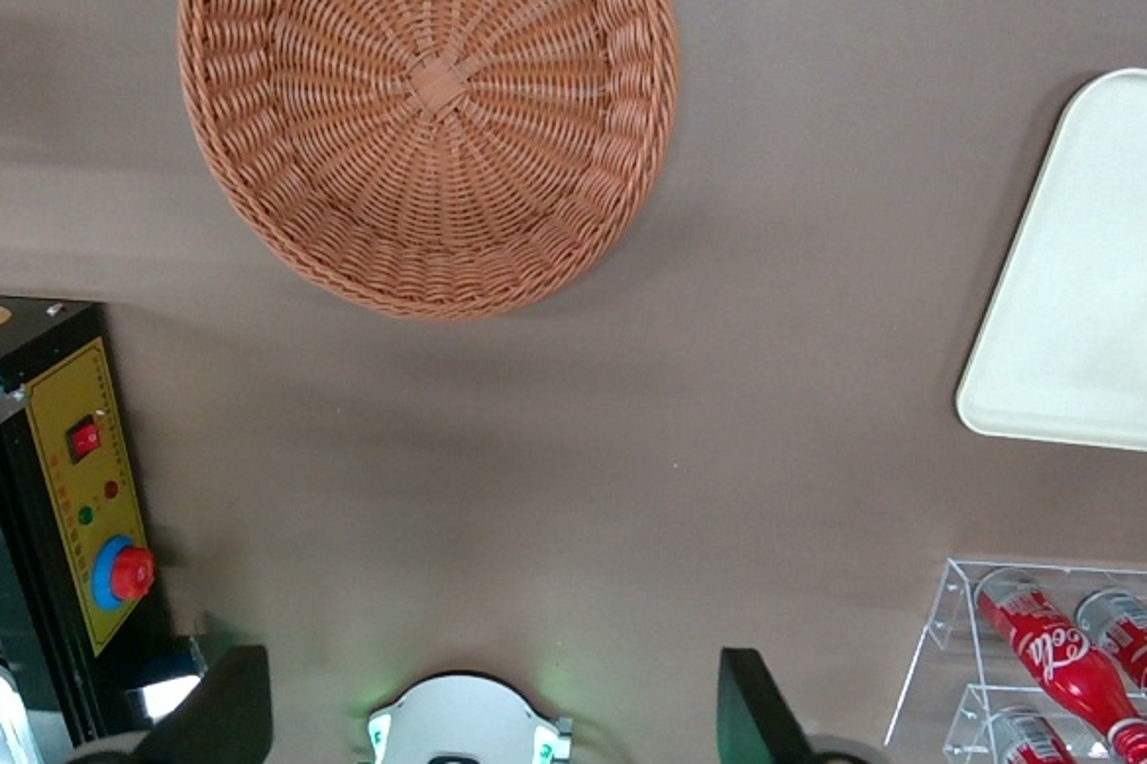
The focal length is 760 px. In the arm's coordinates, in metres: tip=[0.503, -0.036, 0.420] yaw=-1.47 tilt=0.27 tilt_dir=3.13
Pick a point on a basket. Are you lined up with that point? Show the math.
Basket: at (431, 114)
Spot straight below the gripper: (550, 254)
Offset right in the image ≈ -0.077 m
Offset up in the image ≈ 0.087 m
Image right, in the arm's axes = (cos(yaw), sin(yaw)) = (cos(-1.47), sin(-1.47)) = (0.101, -0.995)
Image up, in the arm's axes = (-sin(yaw), cos(yaw)) = (0.995, 0.101)
Move = offset right · image right + offset up · image up = -0.077 · (0.101, -0.995) + 0.087 · (0.995, 0.101) = (0.079, 0.085) m
Goal = tip + move = (0.503, -0.036) + (0.079, 0.085) = (0.582, 0.049) m
Distance to move = √(0.079² + 0.085²) = 0.116 m
Lined up (within 0.02 m)? 0.116 ≥ 0.02, so no
